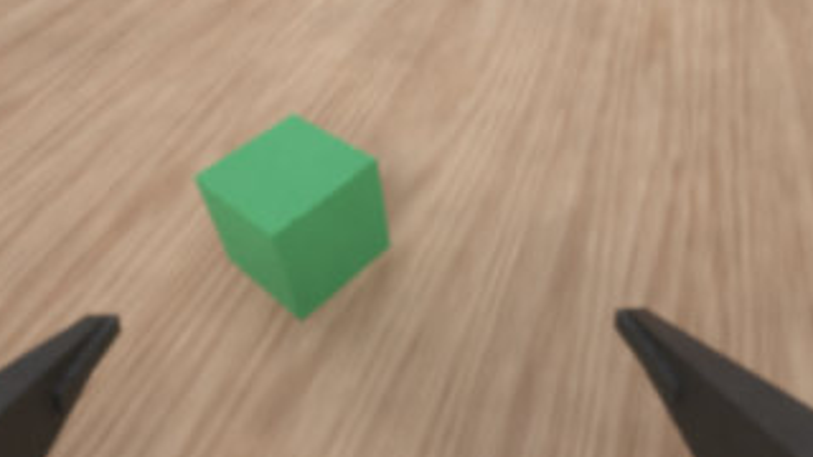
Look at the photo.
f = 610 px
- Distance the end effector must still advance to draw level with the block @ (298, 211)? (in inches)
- Estimated 3.3 in.
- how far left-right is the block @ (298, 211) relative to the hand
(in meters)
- About 0.023 m left, I think.
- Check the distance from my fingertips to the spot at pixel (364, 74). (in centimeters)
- The spot at pixel (364, 74) is 25.0 cm away.
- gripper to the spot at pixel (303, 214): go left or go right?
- The spot at pixel (303, 214)? left.
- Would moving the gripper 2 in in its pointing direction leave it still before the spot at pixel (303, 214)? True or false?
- True
